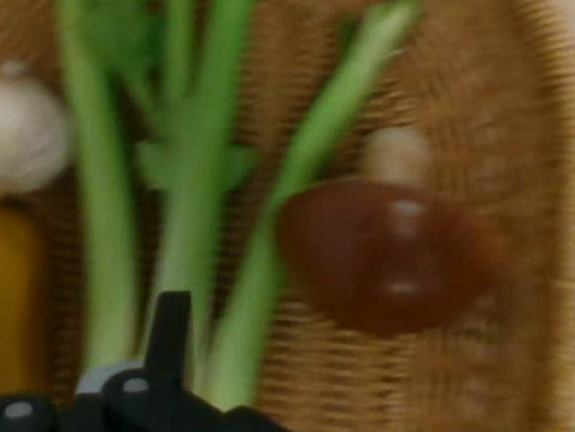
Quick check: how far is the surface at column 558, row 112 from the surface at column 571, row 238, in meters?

approximately 0.044 meters

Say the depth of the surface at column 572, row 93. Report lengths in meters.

approximately 0.305 meters

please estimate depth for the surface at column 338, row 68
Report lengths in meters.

approximately 0.336 meters

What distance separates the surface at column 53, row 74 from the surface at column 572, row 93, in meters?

approximately 0.196 meters

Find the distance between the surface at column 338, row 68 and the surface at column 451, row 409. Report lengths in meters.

approximately 0.131 meters

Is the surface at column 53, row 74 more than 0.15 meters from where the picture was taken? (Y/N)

Y

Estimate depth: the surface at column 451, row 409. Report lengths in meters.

approximately 0.317 meters

